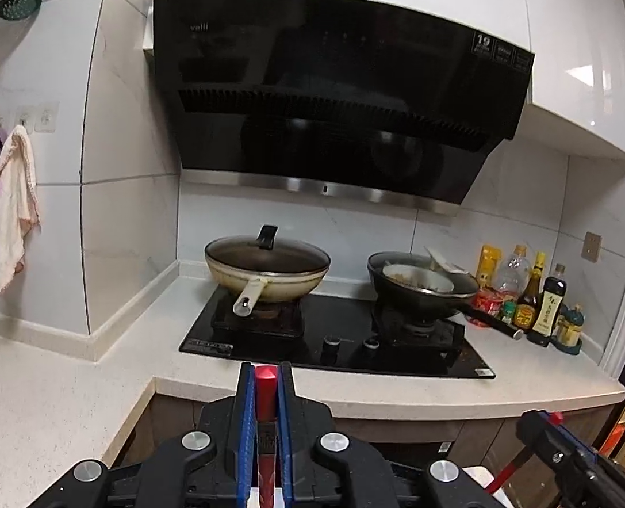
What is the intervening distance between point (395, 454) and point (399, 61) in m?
0.864

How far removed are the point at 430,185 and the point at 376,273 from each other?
0.355 metres

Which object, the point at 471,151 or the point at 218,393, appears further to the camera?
the point at 471,151

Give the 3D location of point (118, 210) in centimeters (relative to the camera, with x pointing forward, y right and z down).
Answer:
(68.2, -41.6, -10.2)

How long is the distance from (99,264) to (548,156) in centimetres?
149.7

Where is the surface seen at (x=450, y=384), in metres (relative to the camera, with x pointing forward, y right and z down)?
(0.721, 0.321, 0.286)

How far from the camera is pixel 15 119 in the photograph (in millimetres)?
470

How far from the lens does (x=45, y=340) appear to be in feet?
1.874

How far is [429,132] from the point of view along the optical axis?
87.6 cm

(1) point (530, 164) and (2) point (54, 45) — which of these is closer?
(2) point (54, 45)

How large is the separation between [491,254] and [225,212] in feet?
3.058

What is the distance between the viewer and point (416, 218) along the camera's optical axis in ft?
3.781

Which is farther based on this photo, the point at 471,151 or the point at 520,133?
the point at 520,133

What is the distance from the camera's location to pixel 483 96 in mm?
715

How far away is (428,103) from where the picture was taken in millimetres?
743

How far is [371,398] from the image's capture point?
25.38 inches

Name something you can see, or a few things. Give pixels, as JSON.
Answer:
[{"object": "black hob", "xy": [340, 335]}]

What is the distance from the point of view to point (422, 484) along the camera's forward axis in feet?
0.202
